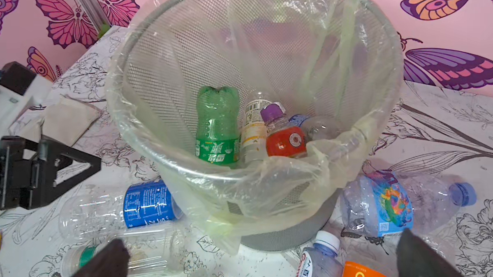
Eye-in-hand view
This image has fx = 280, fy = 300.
1. Which way should the gripper move sideways to back away from the green bottle at pixel (216, 101), right or left, from the camera's view?
Right.
2. If the next step is grabbing the green bottle at pixel (216, 101), which way, right or left in the camera image, should the gripper head?
Left.
